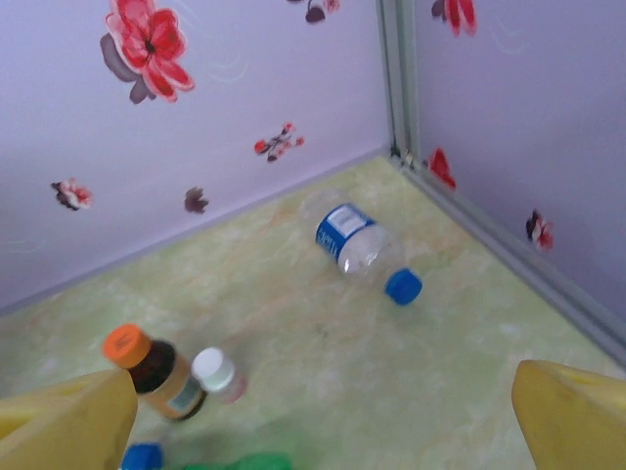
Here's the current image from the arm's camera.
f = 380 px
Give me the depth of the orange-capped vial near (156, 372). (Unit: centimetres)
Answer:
28.1
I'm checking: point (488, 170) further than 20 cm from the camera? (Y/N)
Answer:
Y
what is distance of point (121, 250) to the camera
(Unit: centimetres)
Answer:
52.5
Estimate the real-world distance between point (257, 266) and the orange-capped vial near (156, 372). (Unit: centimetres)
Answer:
17.7
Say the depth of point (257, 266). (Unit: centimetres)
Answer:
43.7
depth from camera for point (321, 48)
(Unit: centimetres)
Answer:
46.7
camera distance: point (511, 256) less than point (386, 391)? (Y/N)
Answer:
N
